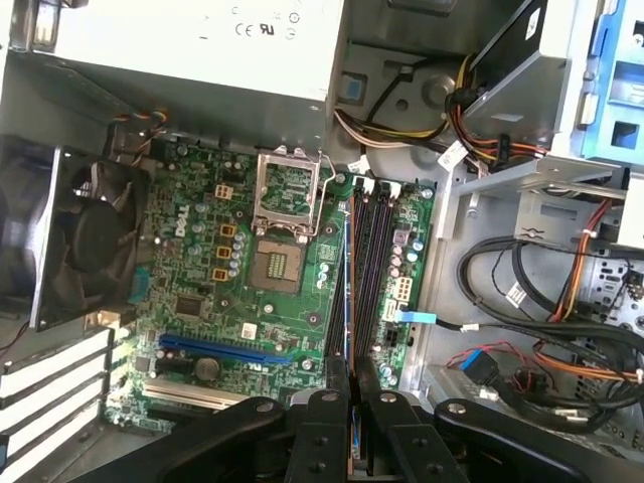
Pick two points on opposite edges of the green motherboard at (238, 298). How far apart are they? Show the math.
Actual size ≈ 15.3 cm
Opposite edges: (150, 282), (330, 316)
Apparent size = sqrt((330 - 150)^2 + (316 - 282)^2) = 183 px
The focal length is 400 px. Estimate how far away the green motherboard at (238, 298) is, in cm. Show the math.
Depth = focal length * actual size / apparent size = 400 * 15.3 / 183 = 33.4 cm
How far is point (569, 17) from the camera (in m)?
0.179
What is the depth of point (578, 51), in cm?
17.6
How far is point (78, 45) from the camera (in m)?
0.184
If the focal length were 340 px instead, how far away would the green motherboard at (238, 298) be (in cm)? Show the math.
Depth = focal length * actual size / apparent size = 340 * 15.3 / 183 = 28.4 cm
